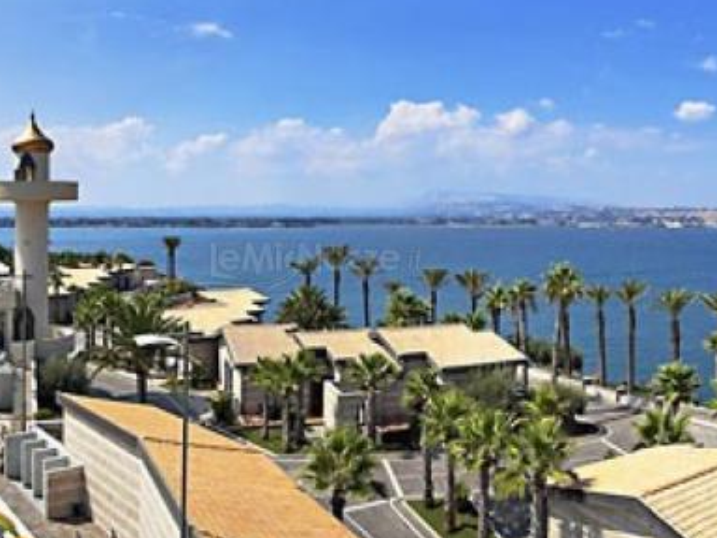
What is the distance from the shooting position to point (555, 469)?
83.2ft

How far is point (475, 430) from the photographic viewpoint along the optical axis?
28964mm

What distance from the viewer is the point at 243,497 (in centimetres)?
2205

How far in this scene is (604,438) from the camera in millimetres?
47837

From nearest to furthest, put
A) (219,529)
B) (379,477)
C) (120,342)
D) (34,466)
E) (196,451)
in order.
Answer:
(219,529) < (196,451) < (34,466) < (379,477) < (120,342)

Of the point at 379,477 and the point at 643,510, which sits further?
the point at 379,477

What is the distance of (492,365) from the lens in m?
50.8

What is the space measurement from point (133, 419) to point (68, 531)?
4117mm

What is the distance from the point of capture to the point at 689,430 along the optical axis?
1892 inches

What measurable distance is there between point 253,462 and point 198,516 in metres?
8.02

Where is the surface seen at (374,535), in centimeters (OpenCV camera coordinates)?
(55, 988, 3246)

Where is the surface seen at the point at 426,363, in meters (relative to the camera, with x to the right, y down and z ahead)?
(3.82, 5.39, 50.03)

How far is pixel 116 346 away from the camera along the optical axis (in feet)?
160

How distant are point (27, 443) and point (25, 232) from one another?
23998mm

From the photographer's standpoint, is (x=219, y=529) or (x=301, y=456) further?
(x=301, y=456)

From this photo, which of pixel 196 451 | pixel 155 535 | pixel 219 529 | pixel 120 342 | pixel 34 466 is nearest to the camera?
pixel 219 529

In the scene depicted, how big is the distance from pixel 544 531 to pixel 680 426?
8781 mm

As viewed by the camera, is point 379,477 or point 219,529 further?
point 379,477

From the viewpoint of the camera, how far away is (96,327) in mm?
62957

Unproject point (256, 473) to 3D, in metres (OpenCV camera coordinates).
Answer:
(-3.03, 6.06, 25.67)

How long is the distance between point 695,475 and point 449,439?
29.9 ft

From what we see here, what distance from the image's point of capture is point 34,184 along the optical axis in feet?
170

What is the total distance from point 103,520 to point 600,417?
3407 cm
